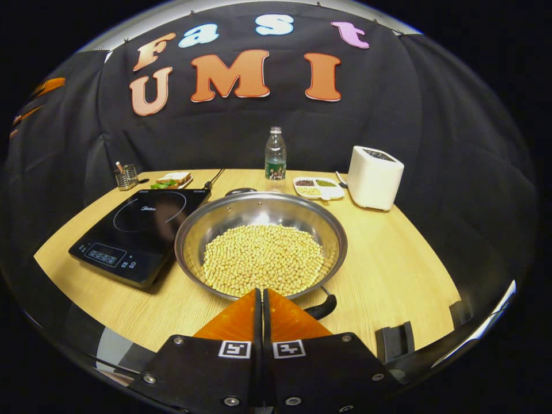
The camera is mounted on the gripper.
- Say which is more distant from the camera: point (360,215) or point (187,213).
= point (360,215)
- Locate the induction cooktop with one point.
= (138,233)
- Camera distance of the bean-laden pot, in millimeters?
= 315
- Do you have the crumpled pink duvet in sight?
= No
